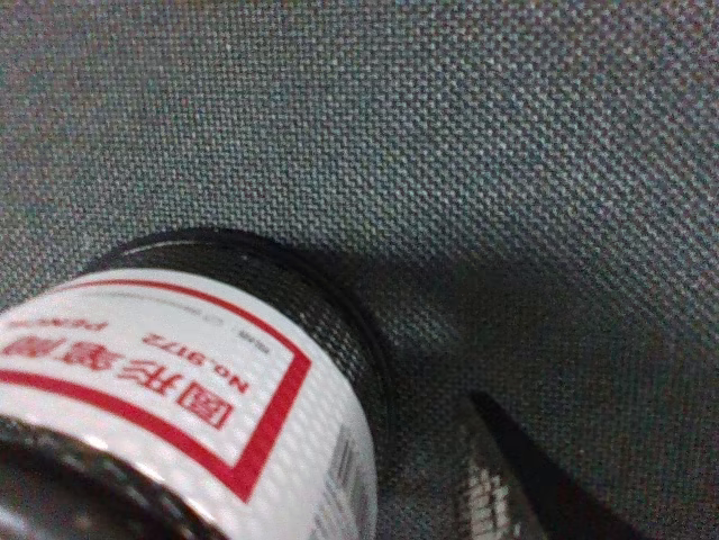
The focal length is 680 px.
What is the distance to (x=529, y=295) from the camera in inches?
5.47

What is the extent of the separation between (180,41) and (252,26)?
0.01 m

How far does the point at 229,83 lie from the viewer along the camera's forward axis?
0.14 meters

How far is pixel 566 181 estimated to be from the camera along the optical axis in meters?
0.13

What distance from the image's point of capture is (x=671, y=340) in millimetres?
136

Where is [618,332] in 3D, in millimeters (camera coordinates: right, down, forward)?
(51, 12, 138)

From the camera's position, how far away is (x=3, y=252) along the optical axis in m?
0.16

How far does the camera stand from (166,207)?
0.15 metres

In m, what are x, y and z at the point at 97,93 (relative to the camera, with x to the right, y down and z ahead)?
(-0.055, -0.037, 0.144)

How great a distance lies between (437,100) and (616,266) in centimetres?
4.7

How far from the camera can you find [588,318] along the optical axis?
13.8 cm

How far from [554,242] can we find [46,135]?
0.11 metres

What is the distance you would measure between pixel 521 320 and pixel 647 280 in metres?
0.03

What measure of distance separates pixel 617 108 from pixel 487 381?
60 mm

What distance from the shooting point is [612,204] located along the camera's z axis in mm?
131

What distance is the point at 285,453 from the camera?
0.09 metres

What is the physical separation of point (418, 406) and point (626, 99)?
0.07m

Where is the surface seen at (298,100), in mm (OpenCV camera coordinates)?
(-13, -34, 137)
